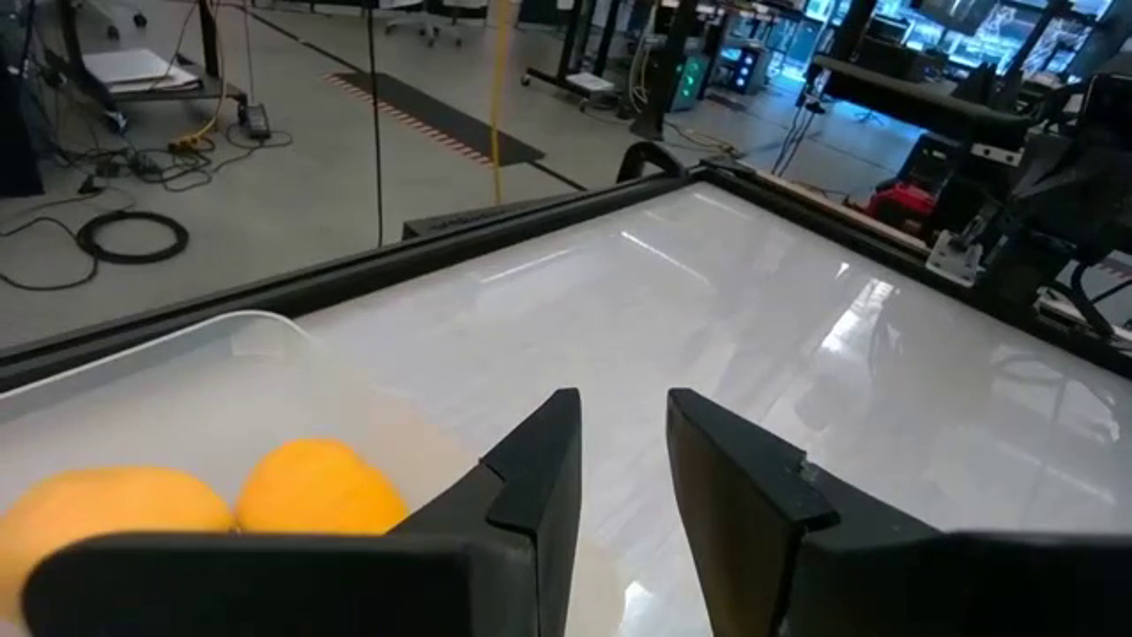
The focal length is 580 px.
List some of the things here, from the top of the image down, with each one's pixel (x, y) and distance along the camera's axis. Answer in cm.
- coiled black cable: [85, 239]; 165.0 cm
- white plastic bin: [209, 400]; 27.0 cm
- orange fruit: [303, 485]; 18.6 cm
- orange fruit: [66, 508]; 16.6 cm

